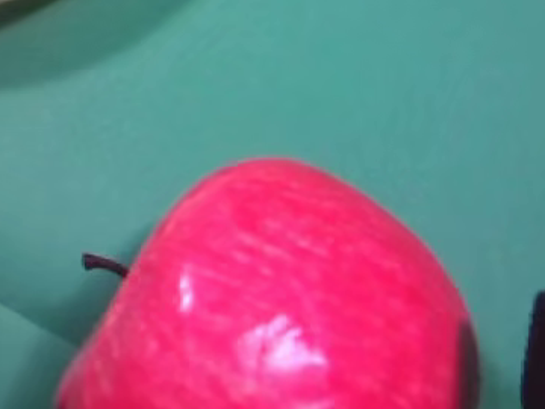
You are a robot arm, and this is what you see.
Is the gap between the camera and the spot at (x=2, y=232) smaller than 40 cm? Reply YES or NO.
YES
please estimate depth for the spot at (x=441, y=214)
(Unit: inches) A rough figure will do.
8 in
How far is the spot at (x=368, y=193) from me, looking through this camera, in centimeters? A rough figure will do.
20 cm
